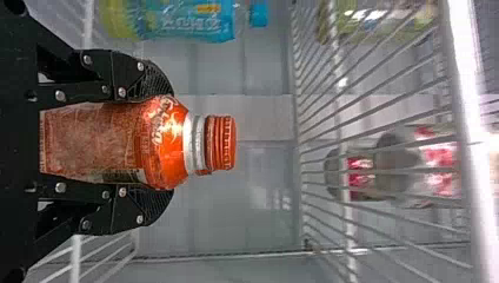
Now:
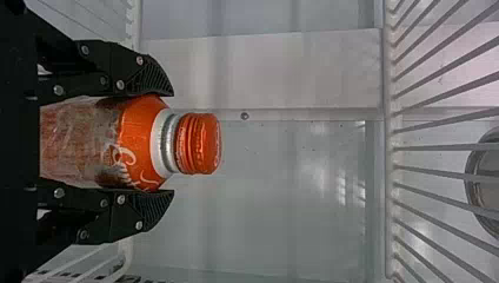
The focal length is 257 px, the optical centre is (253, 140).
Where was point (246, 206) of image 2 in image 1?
[216, 204]
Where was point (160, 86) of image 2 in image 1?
moved
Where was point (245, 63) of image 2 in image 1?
[214, 112]
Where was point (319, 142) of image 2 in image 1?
[261, 160]
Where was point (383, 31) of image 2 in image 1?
[293, 97]
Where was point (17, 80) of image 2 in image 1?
on the gripper
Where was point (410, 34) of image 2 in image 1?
[307, 100]
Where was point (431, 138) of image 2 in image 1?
[322, 156]
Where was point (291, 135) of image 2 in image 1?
[243, 156]
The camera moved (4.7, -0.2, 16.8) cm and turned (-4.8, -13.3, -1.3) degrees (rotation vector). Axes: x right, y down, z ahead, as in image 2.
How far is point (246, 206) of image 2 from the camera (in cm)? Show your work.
Same point in image 1: (216, 204)
Lens distortion: small
Without the rotation = (216, 204) rotated by (4.8, 13.3, 1.3) degrees = (275, 181)
Disparity in x = 275 - 246 = 29 px
Pixels from centre = 275 - 253 = 22 px
Depth = (focal length × move right - pixels from centre × move ahead) / disparity = (257 × 4.7 - 22 × 16.8) / 29 = (1207.9 - 369.6) / 29 = 838.3 / 29 = 28.9 cm
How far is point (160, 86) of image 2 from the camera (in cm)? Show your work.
Same point in image 1: it moved, so can't triangulate
Estimated depth ≈ 16.1 cm
